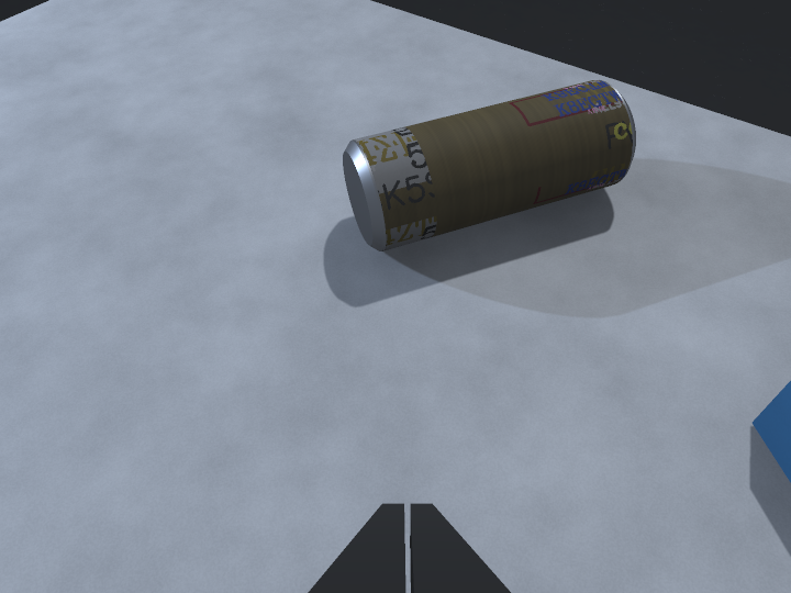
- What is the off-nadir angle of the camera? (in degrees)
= 39
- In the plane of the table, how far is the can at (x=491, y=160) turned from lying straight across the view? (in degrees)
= 20
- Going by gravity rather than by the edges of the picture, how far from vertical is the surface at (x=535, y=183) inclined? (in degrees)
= 9
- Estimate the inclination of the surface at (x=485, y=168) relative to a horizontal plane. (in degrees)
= 51
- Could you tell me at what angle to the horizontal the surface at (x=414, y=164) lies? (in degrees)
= 30
